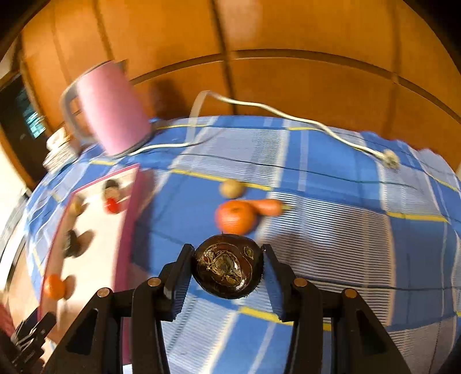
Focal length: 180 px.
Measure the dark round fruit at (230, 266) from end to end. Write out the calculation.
Physical span ~ 4.3 cm
Endpoints: (191, 259), (263, 272)
Span in pixels = sqrt((263 - 191)**2 + (272 - 259)**2) = 73 px
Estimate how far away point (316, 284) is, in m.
0.147
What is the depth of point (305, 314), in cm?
5.3
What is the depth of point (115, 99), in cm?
28.5
